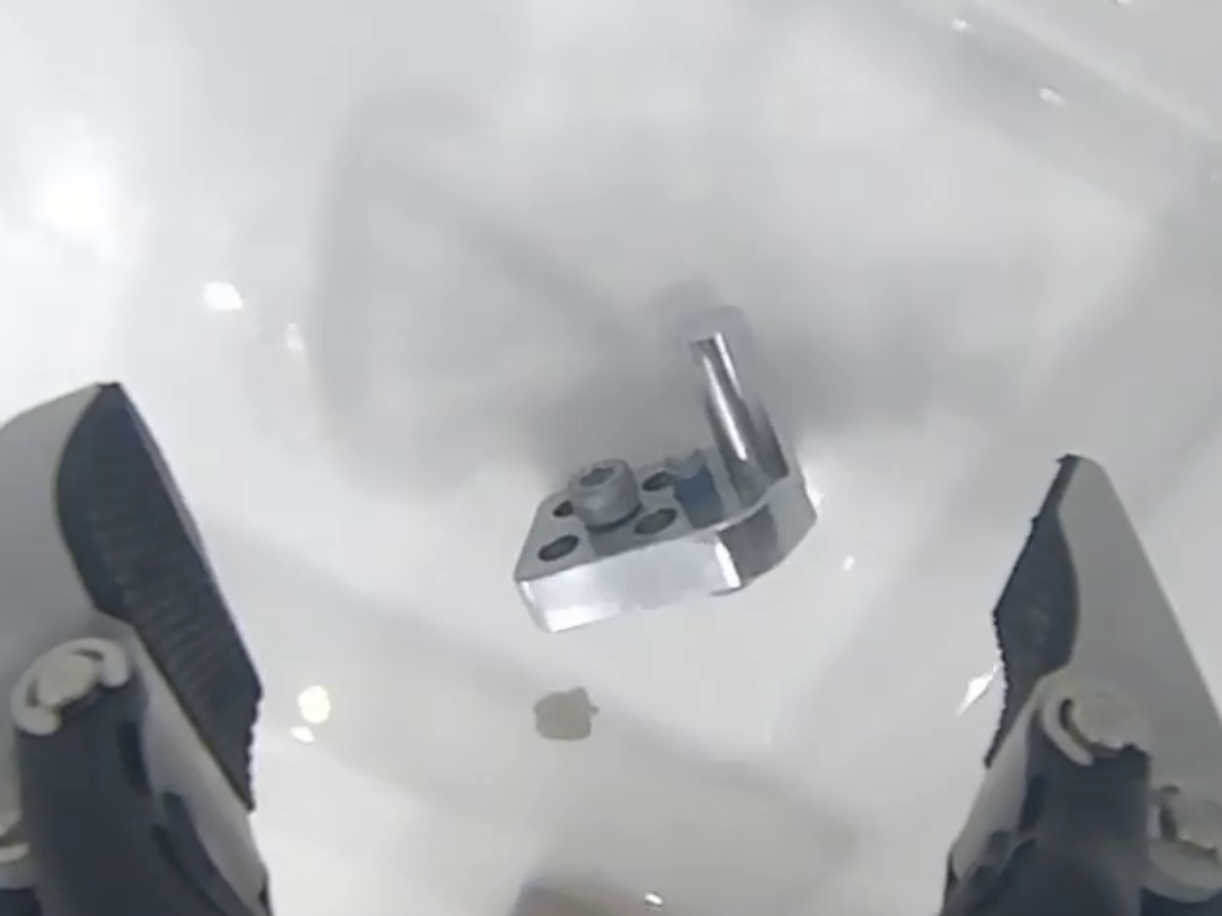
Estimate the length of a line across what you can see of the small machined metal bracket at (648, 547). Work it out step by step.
Real span ≈ 4.4 cm
Edge pixels: (576, 628), (769, 413)
Span in pixels = √((769 - 576)² + (628 - 413)²) = 289 px
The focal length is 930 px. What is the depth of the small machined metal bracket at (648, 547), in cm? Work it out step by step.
Distance from the camera = focal length · real span / span in pixels = 930 · 4.4 / 289 = 14.2 cm
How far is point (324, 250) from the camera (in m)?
0.14
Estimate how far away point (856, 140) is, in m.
0.12
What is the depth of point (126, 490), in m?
0.10
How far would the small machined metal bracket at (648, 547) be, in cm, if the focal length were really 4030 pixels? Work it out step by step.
Distance from the camera = focal length · real span / span in pixels = 4030 · 4.4 / 289 = 61.4 cm
